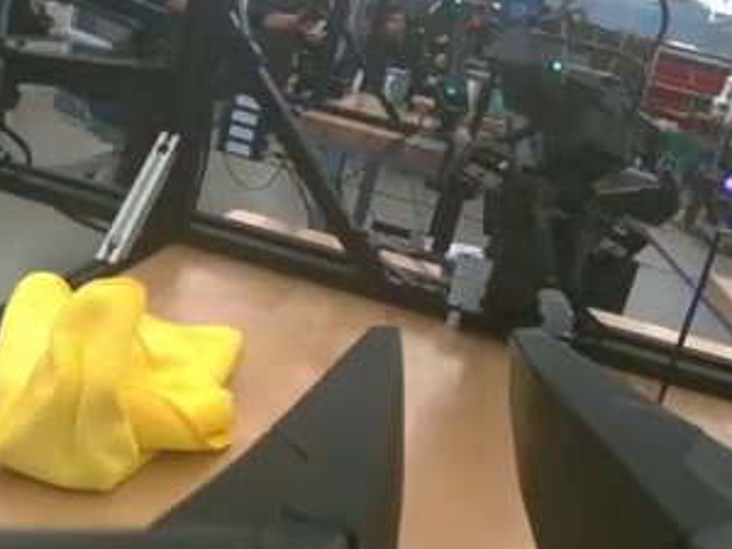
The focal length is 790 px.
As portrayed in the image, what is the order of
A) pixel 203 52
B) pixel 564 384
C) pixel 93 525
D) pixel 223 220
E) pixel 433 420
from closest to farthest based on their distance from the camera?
1. pixel 564 384
2. pixel 93 525
3. pixel 433 420
4. pixel 203 52
5. pixel 223 220

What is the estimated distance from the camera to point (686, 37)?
4.617 metres

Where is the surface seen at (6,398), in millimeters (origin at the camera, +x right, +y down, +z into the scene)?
(-185, 64, 411)

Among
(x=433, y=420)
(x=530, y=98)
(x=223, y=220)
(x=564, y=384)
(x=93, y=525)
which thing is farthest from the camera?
(x=223, y=220)

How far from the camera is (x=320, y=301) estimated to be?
29.56 inches

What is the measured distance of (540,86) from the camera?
0.665 meters

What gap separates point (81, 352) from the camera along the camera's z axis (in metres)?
0.410

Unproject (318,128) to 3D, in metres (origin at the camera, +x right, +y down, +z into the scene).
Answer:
(-0.122, -0.379, 2.034)

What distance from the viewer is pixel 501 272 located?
751mm

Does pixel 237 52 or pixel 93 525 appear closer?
pixel 93 525

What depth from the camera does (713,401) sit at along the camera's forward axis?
0.761 m

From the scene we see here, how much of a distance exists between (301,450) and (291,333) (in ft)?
1.950

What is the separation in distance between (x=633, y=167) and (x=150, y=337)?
42.9 centimetres

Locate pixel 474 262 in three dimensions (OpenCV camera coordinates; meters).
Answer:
(0.105, -0.013, 0.768)

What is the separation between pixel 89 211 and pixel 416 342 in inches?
14.18

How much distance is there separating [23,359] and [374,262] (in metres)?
0.416

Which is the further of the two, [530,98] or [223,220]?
[223,220]

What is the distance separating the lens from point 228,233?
832 millimetres

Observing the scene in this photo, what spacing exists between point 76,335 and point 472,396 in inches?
12.92

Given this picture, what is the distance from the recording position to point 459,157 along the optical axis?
694 mm

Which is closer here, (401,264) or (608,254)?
(608,254)

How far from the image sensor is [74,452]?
40.1cm

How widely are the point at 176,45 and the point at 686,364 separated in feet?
1.960
